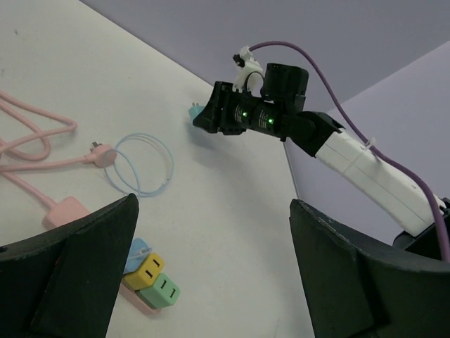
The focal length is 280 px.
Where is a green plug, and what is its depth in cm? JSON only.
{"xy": [162, 295], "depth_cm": 35.0}
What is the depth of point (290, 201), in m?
0.87
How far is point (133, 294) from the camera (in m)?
0.37
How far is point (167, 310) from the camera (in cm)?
42.6
